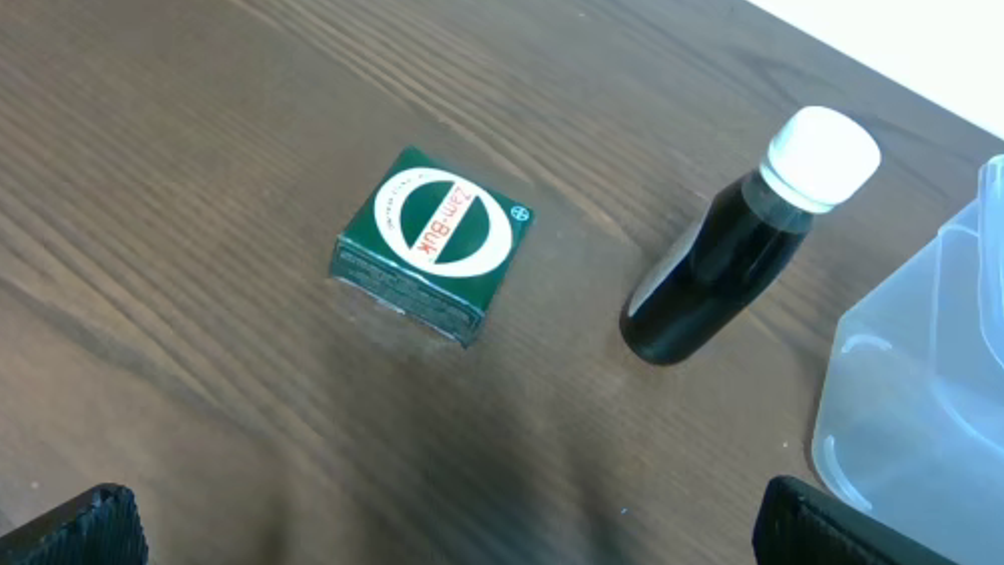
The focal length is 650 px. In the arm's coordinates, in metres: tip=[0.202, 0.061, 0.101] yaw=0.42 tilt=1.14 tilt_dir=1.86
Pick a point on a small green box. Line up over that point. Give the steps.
Small green box: at (425, 245)
Spot straight below the gripper: below the image
Error right in the image ≈ 0.021 m
Error up in the image ≈ 0.133 m
Image right, in the arm's axes = (cos(yaw), sin(yaw)) = (cos(0.42), sin(0.42)) = (0.913, 0.408)
Image up, in the arm's axes = (-sin(yaw), cos(yaw)) = (-0.408, 0.913)
Move = error right × image right + error up × image up = 0.021 × (0.913, 0.408) + 0.133 × (-0.408, 0.913) = (-0.035, 0.130) m
Target = tip + move = (0.202, 0.061) + (-0.035, 0.130) = (0.167, 0.191) m
Distance to move = √((-0.035)² + 0.130²) = 0.135 m
Lined up before moving (within 0.02 m)? 0.135 ≥ 0.02, so no
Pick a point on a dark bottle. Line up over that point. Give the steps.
Dark bottle: at (724, 259)
Spot straight below the gripper: below the image
Error right in the image ≈ 0.122 m
Error up in the image ≈ 0.121 m
Image right, in the arm's axes = (cos(yaw), sin(yaw)) = (cos(0.42), sin(0.42)) = (0.913, 0.408)
Image up, in the arm's axes = (-sin(yaw), cos(yaw)) = (-0.408, 0.913)
Move = error right × image right + error up × image up = 0.122 × (0.913, 0.408) + 0.121 × (-0.408, 0.913) = (0.062, 0.160) m
Target = tip + move = (0.202, 0.061) + (0.062, 0.160) = (0.264, 0.221) m
Distance to move = √(0.062² + 0.160²) = 0.172 m
Lined up before moving (within 0.02 m)? 0.172 ≥ 0.02, so no
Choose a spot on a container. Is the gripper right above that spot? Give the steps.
Container: at (942, 419)
Spot straight below the gripper: below the image
Error right in the image ≈ 0.195 m
Error up in the image ≈ 0.069 m
Image right, in the arm's axes = (cos(yaw), sin(yaw)) = (cos(0.42), sin(0.42)) = (0.913, 0.408)
Image up, in the arm's axes = (-sin(yaw), cos(yaw)) = (-0.408, 0.913)
Move = error right × image right + error up × image up = 0.195 × (0.913, 0.408) + 0.069 × (-0.408, 0.913) = (0.150, 0.143) m
Target = tip + move = (0.202, 0.061) + (0.150, 0.143) = (0.352, 0.204) m
Distance to move = √(0.150² + 0.143²) = 0.207 m
Lined up (within 0.02 m)? 0.207 ≥ 0.02, so no
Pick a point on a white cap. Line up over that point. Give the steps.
White cap: at (822, 153)
Spot straight below the gripper: below the image
Error right in the image ≈ 0.127 m
Error up in the image ≈ 0.127 m
Image right, in the arm's axes = (cos(yaw), sin(yaw)) = (cos(0.42), sin(0.42)) = (0.913, 0.408)
Image up, in the arm's axes = (-sin(yaw), cos(yaw)) = (-0.408, 0.913)
Move = error right × image right + error up × image up = 0.127 × (0.913, 0.408) + 0.127 × (-0.408, 0.913) = (0.064, 0.168) m
Target = tip + move = (0.202, 0.061) + (0.064, 0.168) = (0.266, 0.229) m
Distance to move = √(0.064² + 0.168²) = 0.180 m
Lined up before moving (within 0.02 m)? 0.180 ≥ 0.02, so no
